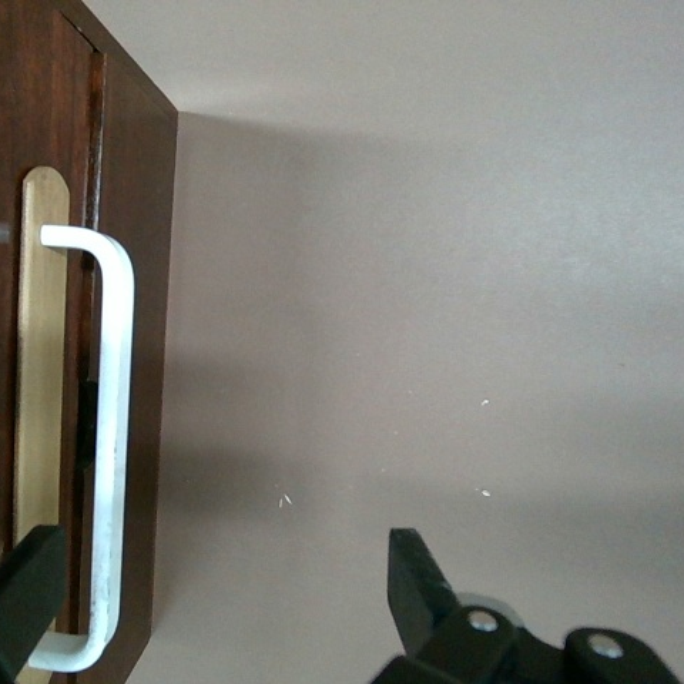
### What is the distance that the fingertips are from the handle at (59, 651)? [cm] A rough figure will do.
9

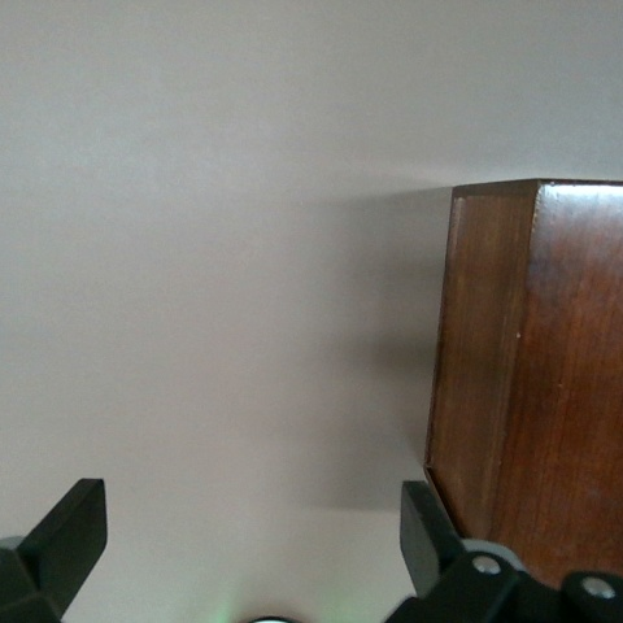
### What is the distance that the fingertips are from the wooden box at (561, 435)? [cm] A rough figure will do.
32

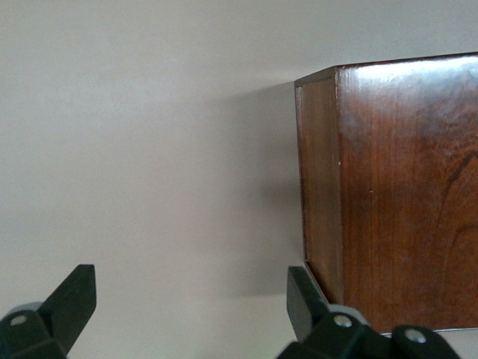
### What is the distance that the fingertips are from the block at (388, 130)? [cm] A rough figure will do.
32

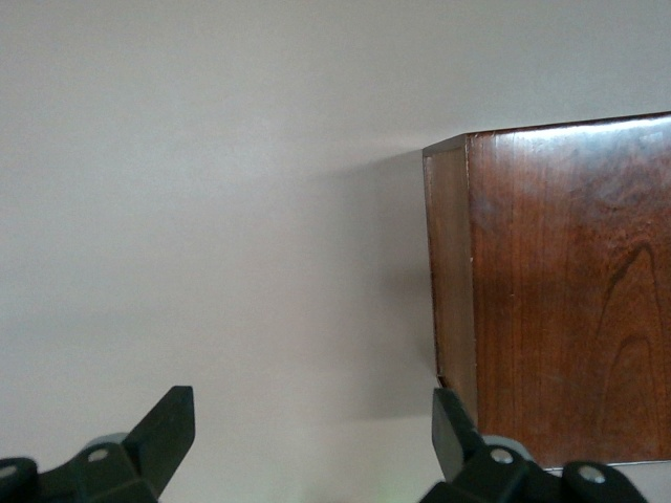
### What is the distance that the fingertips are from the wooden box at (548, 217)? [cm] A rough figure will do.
30

